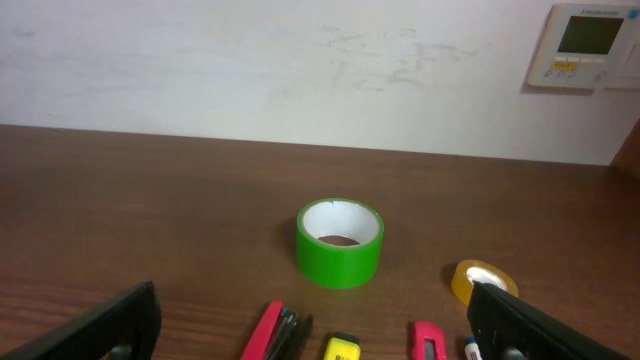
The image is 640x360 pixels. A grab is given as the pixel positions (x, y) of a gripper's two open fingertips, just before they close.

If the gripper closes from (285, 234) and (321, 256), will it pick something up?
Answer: No

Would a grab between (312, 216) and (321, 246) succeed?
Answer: No

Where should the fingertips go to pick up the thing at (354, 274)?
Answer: [[279, 239], [329, 239]]

